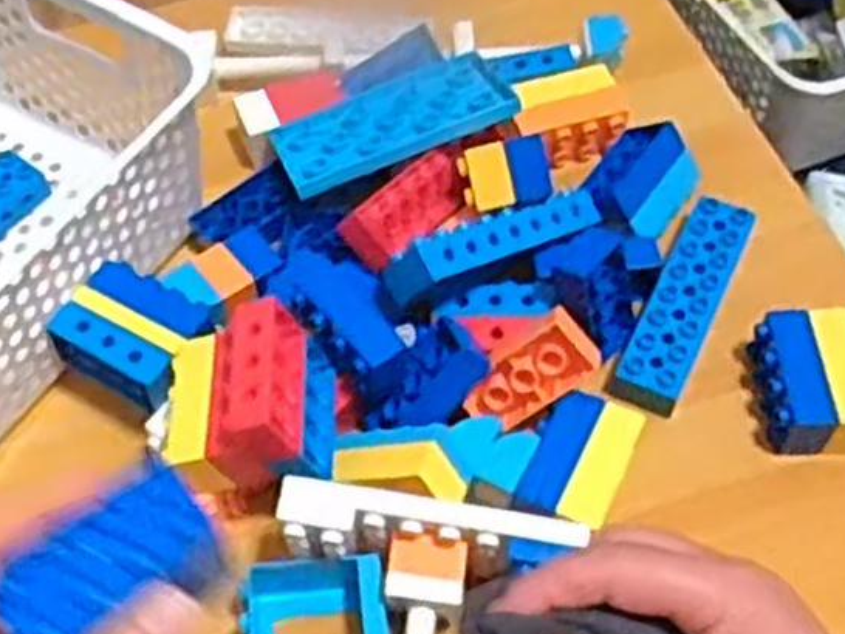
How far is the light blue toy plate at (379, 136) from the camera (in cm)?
62.9
